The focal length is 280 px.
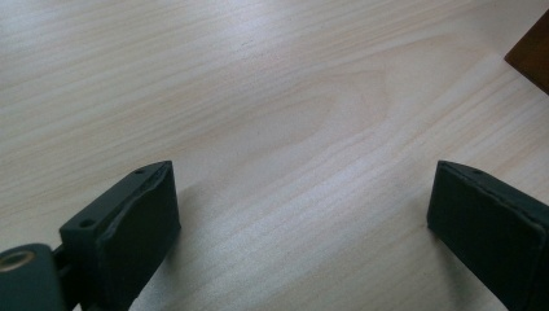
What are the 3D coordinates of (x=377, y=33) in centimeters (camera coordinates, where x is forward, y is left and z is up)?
(14.7, -5.4, 6.4)

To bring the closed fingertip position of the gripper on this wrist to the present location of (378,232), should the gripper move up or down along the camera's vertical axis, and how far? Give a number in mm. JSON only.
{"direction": "down", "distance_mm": 20}

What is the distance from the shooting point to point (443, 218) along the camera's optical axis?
0.280ft

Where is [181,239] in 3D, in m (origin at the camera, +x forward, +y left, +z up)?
(0.101, 0.033, -0.030)

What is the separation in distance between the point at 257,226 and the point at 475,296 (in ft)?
0.24

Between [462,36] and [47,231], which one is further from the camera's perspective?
[462,36]

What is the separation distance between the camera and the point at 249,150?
0.383 ft

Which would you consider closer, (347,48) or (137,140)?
(137,140)

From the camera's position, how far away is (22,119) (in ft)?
0.40

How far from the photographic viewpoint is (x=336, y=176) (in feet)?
0.36

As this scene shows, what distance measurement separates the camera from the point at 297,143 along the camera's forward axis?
4.65 inches

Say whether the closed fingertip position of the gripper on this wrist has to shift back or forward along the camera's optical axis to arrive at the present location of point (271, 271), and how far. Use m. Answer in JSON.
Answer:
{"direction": "back", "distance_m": 0.019}

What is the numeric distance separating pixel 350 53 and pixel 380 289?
107 millimetres

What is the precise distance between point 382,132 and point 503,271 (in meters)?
0.07

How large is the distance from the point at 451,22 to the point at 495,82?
0.04 meters

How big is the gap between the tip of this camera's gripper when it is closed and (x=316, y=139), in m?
0.02

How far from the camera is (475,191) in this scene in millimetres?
73

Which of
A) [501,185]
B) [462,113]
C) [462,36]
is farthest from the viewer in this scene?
[462,36]

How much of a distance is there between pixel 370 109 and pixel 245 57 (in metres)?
0.07

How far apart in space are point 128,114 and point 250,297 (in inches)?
3.62

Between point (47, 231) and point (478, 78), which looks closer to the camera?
point (47, 231)

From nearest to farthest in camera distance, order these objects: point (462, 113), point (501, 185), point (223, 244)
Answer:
1. point (501, 185)
2. point (223, 244)
3. point (462, 113)

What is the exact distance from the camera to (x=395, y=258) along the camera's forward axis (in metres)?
0.10

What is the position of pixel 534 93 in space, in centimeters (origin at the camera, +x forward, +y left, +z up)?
(12.8, -11.9, 2.8)

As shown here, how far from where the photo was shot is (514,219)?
0.06 metres

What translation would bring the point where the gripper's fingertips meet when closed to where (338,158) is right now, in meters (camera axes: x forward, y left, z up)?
(0.001, -0.017, 0.006)

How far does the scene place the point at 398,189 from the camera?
109 millimetres
